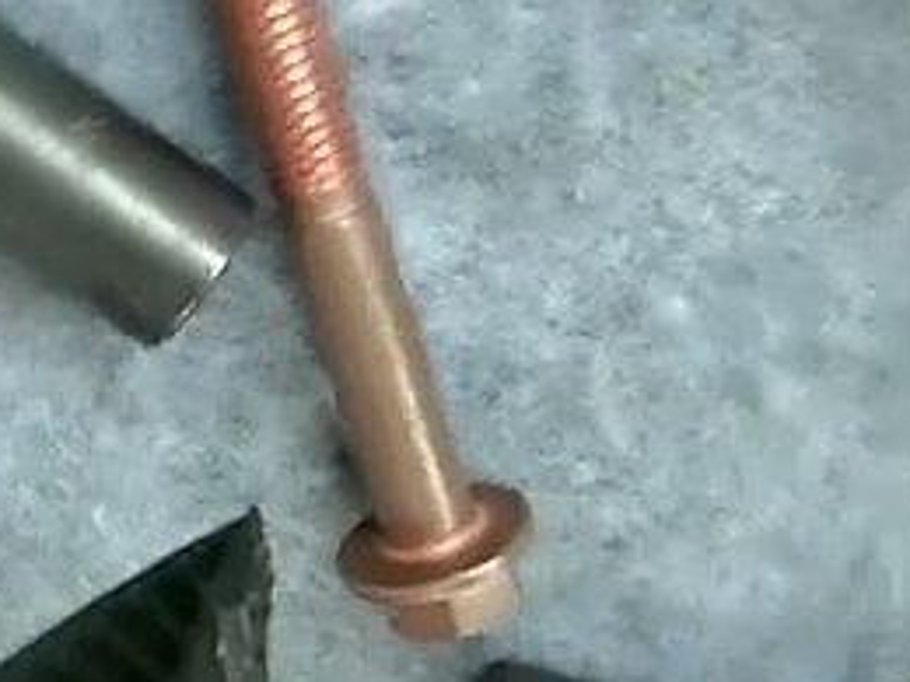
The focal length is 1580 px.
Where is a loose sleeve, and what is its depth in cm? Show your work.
Position in the image: (43, 166)
Opposite edges: (0, 246), (106, 94)
Apparent size = √((106 − 0)² + (246 − 94)²) = 185 px
Actual size ≈ 1.7 cm
Depth = focal length × actual size ÷ apparent size = 1580 × 1.7 ÷ 185 = 14.5 cm
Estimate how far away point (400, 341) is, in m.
0.153
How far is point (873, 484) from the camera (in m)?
0.168
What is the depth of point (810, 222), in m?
0.156
